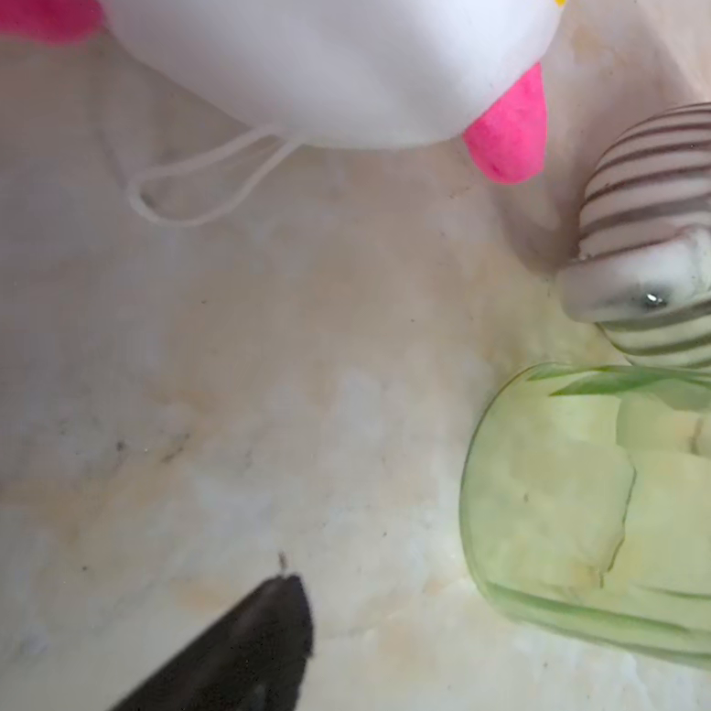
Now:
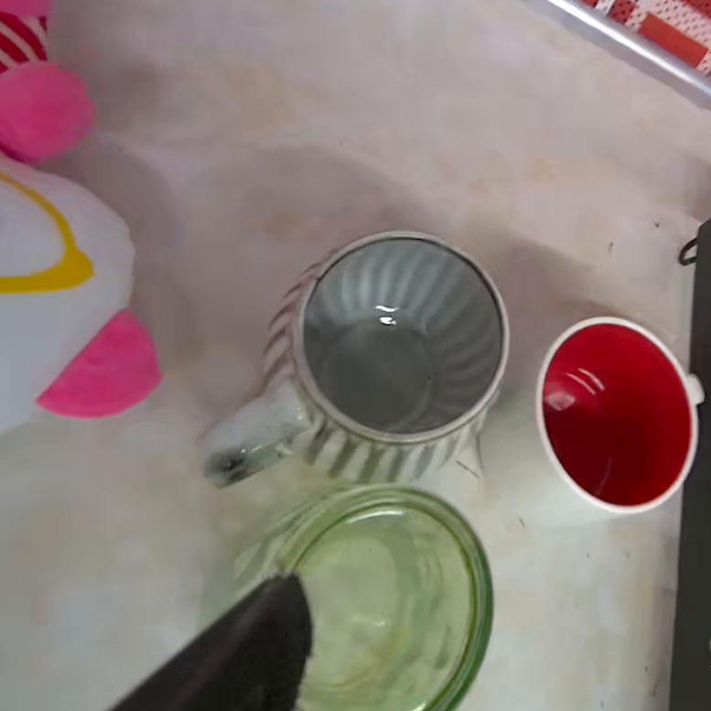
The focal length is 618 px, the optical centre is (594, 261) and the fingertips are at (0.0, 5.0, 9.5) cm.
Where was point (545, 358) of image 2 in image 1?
out of view
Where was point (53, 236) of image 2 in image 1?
out of view
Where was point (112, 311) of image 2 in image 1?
[538, 57]
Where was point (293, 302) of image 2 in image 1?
[705, 142]
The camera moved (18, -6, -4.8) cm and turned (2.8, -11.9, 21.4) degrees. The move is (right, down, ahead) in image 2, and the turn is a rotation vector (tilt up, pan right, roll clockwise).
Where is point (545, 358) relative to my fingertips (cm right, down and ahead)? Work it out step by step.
In image 1: out of view, so can't triangulate
Estimated depth: about 26.9 cm
Right of the camera: about -2.1 cm
Down from the camera: about 4.0 cm
From the fingertips = (right, down, depth) - fingertips = (-2.1, 4.0, 26.9) - (0.0, 5.0, 9.5) = (-2.1, -1.0, 17.4) cm
Between the fingers? no
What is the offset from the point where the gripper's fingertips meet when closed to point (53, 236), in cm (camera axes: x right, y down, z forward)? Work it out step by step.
In image 1: out of view, so can't triangulate
Estimated depth: about 20.6 cm
Right of the camera = (x - centre x) * depth / focal length = (53 - 594) * 20.6 / 618 = -18.0 cm
Down from the camera = (y - centre y) * depth / focal length = (236 - 261) * 20.6 / 618 = -0.8 cm
From the fingertips = (right, down, depth) - fingertips = (-18.0, -0.8, 20.6) - (0.0, 5.0, 9.5) = (-18.0, -5.8, 11.1) cm
Between the fingers? no
